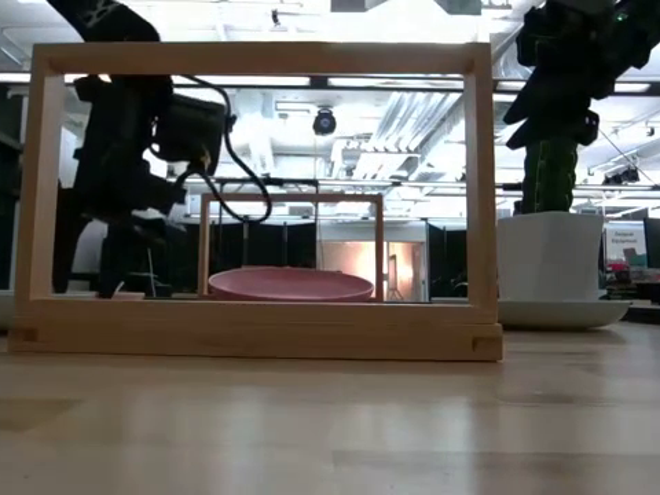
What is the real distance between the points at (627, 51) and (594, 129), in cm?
8.4
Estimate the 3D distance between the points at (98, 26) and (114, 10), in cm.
2.4
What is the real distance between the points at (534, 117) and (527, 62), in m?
0.08
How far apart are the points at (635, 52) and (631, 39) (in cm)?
1.5
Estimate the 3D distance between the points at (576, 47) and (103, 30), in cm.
44.1
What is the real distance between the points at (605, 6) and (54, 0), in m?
0.50
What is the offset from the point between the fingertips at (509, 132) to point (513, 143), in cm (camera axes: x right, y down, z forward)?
1.0, 0.8, 1.2
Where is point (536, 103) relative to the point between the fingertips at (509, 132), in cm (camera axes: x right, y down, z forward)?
1.1, -1.9, -3.3
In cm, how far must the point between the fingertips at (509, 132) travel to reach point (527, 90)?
4.3
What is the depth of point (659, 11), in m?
0.42
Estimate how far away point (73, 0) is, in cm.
43.8
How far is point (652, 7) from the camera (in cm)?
41.6
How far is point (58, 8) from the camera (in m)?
0.45
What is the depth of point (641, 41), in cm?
42.1
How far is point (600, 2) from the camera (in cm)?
36.7
